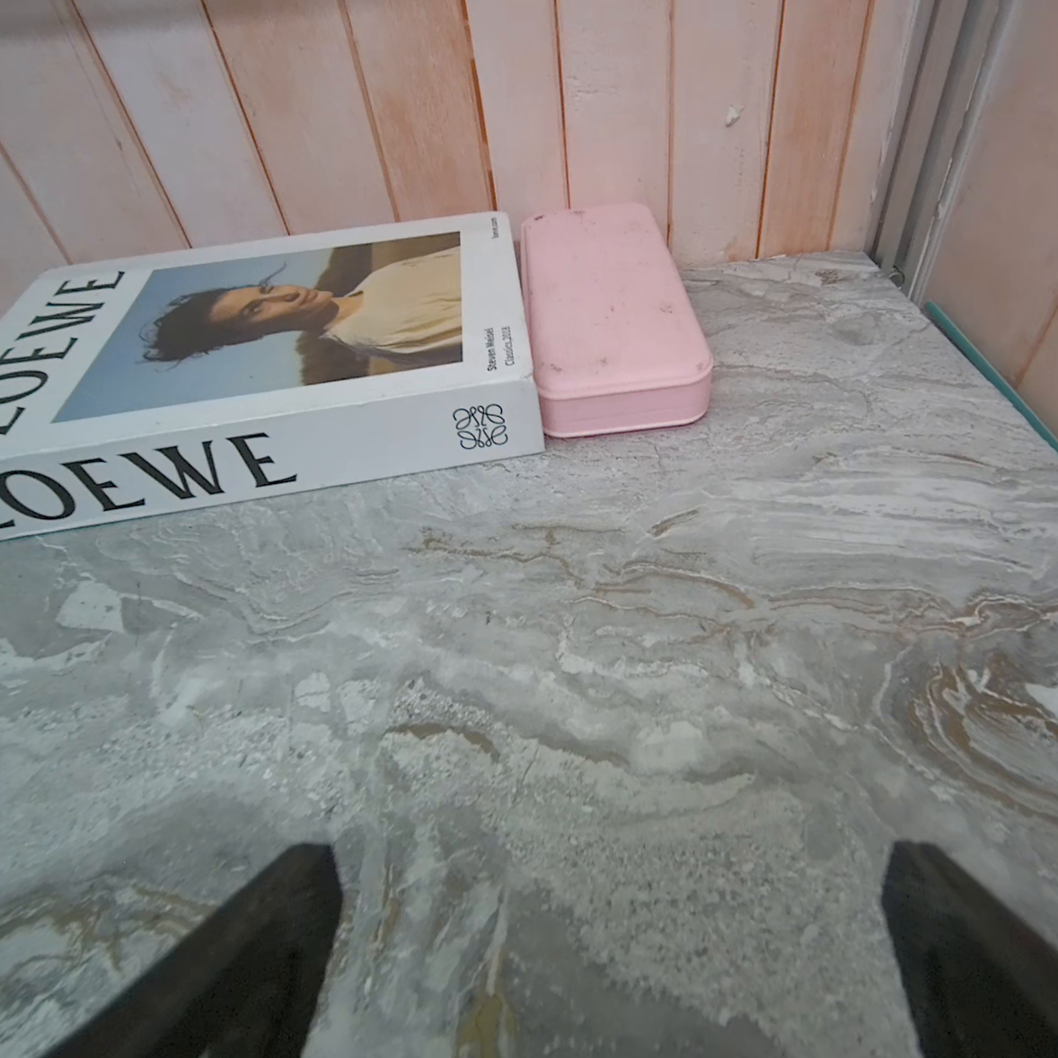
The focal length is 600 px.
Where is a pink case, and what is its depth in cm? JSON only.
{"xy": [608, 317], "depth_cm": 30.8}
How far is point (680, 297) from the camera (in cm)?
32.4
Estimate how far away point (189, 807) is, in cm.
18.8
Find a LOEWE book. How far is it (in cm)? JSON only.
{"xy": [207, 374], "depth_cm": 27.6}
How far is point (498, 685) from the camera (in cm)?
21.2
